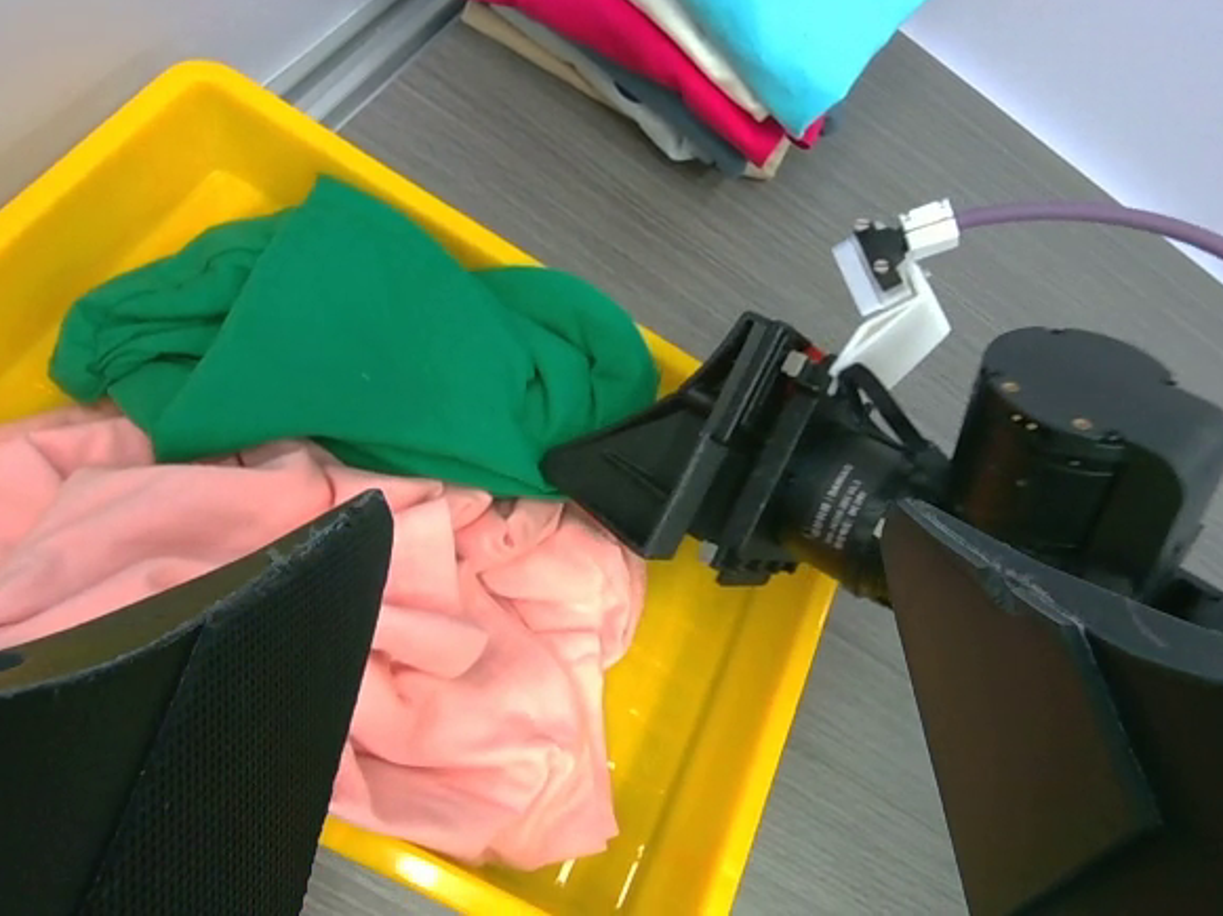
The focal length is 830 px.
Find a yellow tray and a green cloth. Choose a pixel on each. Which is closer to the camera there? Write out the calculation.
Yellow tray: at (205, 148), depth ≈ 37.7 cm
Green cloth: at (316, 321), depth ≈ 33.3 cm
Compare the depths: 33.3 < 37.7
Closer to the camera: green cloth
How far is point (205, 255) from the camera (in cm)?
35.2
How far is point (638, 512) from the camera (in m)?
0.32
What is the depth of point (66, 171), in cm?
32.3
